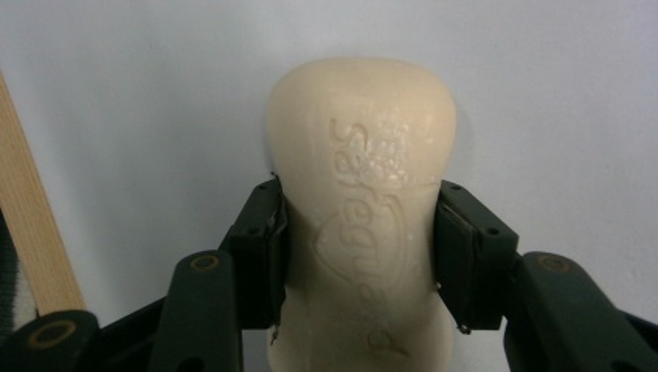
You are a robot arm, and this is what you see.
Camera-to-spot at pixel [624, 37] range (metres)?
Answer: ~0.116 meters
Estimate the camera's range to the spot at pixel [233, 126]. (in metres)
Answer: ~0.115 meters
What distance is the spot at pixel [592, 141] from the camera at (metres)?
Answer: ~0.118 meters
